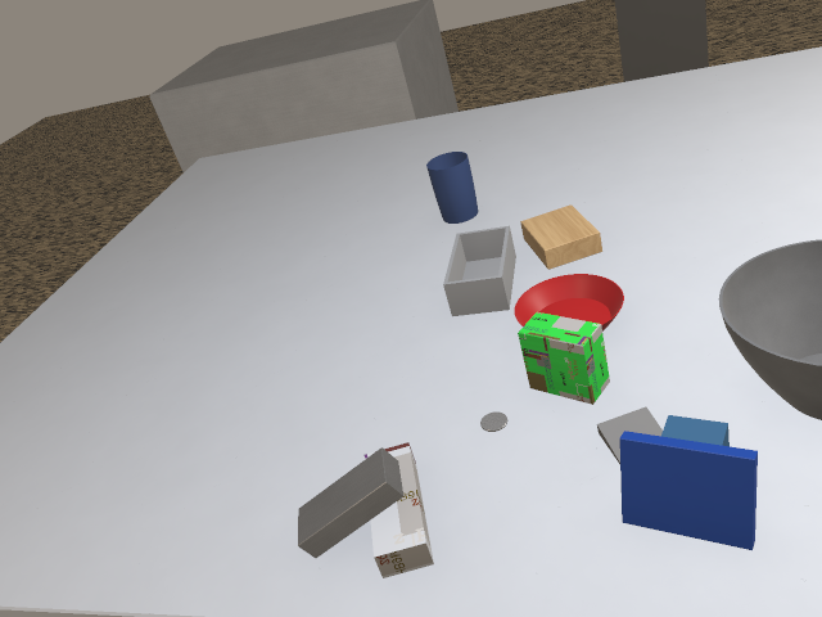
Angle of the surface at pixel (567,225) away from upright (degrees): 90
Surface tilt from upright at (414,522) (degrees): 89
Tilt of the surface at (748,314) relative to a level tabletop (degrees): 65
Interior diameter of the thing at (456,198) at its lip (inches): 2
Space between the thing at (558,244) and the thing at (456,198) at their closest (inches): 4
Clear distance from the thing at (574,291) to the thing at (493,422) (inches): 4
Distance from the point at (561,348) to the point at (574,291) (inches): 7
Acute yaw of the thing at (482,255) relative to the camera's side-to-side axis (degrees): 80
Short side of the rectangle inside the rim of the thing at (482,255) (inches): 2
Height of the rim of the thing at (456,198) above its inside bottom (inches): 3
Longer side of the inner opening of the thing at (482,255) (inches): 4
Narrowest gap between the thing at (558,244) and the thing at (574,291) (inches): 2
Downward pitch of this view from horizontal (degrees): 31
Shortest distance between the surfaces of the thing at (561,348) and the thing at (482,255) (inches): 5
